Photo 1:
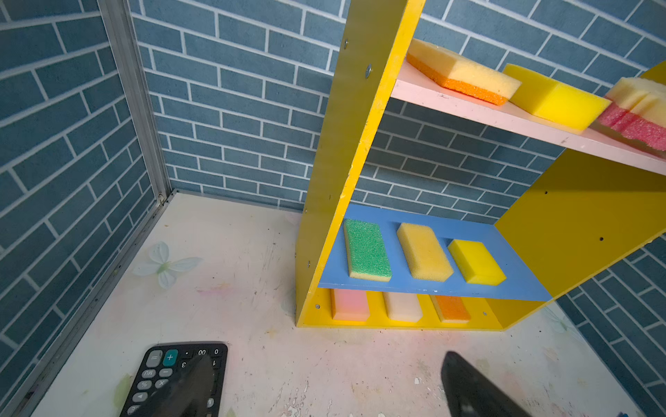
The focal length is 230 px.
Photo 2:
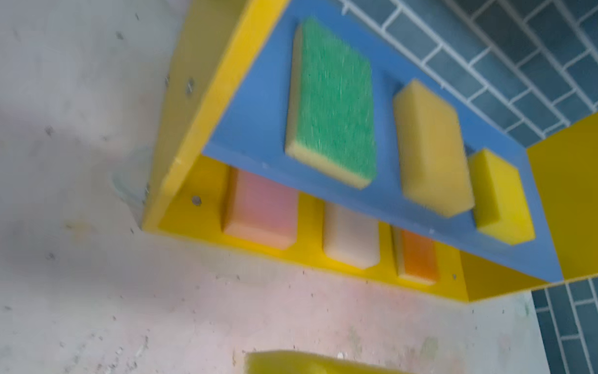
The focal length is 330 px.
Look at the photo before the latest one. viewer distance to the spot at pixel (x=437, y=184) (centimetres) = 67.5
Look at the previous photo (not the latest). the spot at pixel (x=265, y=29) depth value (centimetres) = 43.8
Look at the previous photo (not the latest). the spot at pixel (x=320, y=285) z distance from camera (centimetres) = 36.7
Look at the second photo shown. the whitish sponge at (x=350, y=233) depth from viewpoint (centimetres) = 39.0
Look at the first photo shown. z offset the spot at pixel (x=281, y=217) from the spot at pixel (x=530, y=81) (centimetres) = 40.6
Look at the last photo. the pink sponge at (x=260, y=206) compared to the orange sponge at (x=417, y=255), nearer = pink sponge
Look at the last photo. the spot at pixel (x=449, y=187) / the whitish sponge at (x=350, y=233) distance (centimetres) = 13.2
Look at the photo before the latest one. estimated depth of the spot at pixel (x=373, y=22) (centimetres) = 20.3
